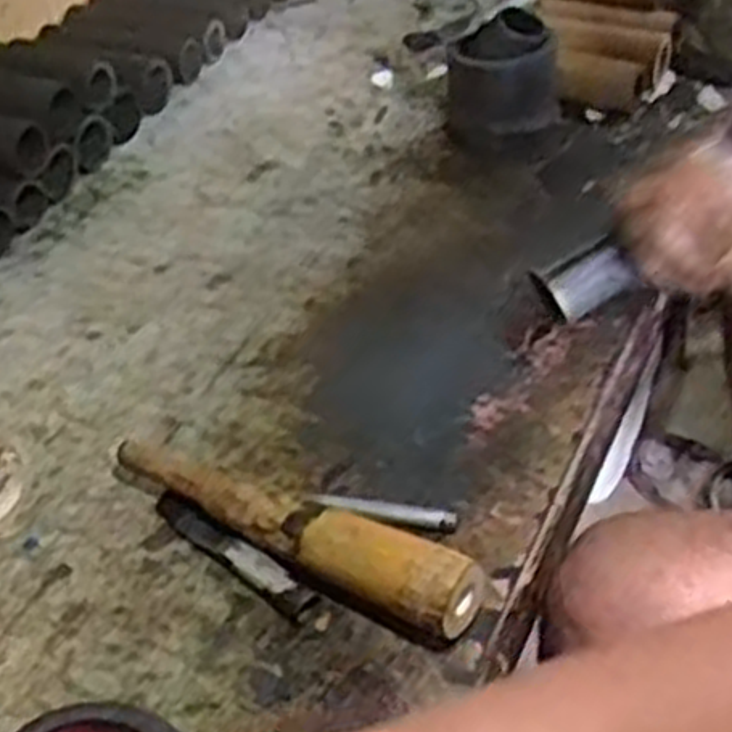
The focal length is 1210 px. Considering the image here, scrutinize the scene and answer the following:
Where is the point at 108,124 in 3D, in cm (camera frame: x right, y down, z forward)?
(-26.0, -24.3, 123.6)

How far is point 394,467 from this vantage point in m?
0.858

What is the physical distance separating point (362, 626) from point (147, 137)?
714mm

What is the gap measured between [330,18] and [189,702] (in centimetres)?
99.4

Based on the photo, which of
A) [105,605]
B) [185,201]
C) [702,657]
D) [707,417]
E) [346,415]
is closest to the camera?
[702,657]

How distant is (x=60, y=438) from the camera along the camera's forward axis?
2.994 ft

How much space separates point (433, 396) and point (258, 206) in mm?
342

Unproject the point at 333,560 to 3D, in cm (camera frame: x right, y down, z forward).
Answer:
(-2.0, 12.0, 74.1)

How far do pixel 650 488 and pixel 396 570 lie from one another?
0.913 m

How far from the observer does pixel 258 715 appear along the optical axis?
27.61 inches

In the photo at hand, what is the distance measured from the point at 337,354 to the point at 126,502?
21.3cm

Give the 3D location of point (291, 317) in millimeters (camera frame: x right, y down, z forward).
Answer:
(-62, -40, 1013)

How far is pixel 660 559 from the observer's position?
81.0 centimetres

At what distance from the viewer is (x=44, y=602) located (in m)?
0.789

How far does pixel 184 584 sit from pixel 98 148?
59.6cm

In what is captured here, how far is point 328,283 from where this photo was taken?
1.050 metres

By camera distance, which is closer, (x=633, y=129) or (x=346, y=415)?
(x=346, y=415)

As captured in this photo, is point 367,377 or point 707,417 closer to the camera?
point 367,377

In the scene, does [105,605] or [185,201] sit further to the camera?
[185,201]

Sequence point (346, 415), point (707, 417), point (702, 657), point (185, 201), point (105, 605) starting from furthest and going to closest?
point (707, 417) → point (185, 201) → point (346, 415) → point (105, 605) → point (702, 657)

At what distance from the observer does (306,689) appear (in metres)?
0.712

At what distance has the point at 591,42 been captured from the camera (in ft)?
4.097

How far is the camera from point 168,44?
1.293m
